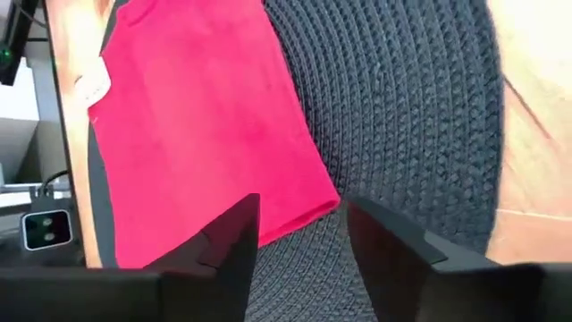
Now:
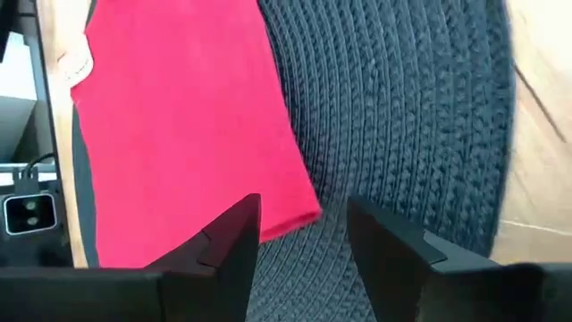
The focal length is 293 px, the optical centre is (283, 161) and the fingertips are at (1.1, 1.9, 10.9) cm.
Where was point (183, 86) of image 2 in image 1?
[201, 98]
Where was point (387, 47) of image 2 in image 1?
[390, 52]
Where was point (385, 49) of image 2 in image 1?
[389, 54]
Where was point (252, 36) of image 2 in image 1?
[266, 49]
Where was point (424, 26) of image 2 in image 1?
[421, 32]
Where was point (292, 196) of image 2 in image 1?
[310, 189]
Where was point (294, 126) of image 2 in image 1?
[309, 127]
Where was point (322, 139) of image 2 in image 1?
[335, 137]
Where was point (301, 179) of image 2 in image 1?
[319, 172]
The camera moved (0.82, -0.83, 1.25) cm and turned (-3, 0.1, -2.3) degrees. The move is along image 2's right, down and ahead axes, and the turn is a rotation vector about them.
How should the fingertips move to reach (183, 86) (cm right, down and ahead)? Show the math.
In image 1: (201, 98)
Lens distortion: small
Without the rotation = (201, 98) rotated by (3, -0.1, 2.3) degrees = (202, 78)
Disparity in x = 202 − 183 = 19 px
Pixels from centre = 202 − 283 = -81 px
Depth = (focal length × move right − pixels from centre × move ahead) ÷ disparity = (293 × 0.82 − (-81) × 1.25) ÷ 19 = (240.26 − (-101.25)) ÷ 19 = 341.51 ÷ 19 = 18.0 cm
Right of the camera = (x − centre x) × depth ÷ focal length = (183 − 283) × 18.0 ÷ 293 = -6.1 cm
Down from the camera = (y − centre y) × depth ÷ focal length = (86 − 161) × 18.0 ÷ 293 = -4.6 cm
From the fingertips = (right, down, depth) − fingertips = (-6.1, -4.6, 18.0) − (1.1, 1.9, 10.9) = (-7.2, -6.5, 7.1) cm
Between the fingers? no
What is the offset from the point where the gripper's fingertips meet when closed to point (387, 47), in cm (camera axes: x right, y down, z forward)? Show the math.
In image 1: (390, 52)
Lens distortion: small
Without the rotation = (390, 52) rotated by (3, -0.1, 2.3) degrees = (396, 39)
Disparity in x = 396 − 387 = 9 px, too small to triangulate
Depth by eye ≈ 10.4 cm
Right of the camera = (x − centre x) × depth ÷ focal length = (387 − 283) × 10.4 ÷ 293 = 3.7 cm
Down from the camera = (y − centre y) × depth ÷ focal length = (47 − 161) × 10.4 ÷ 293 = -4.0 cm
From the fingertips = (right, down, depth) − fingertips = (3.7, -4.0, 10.4) − (1.1, 1.9, 10.9) = (2.6, -5.9, -0.5) cm
Between the fingers? no
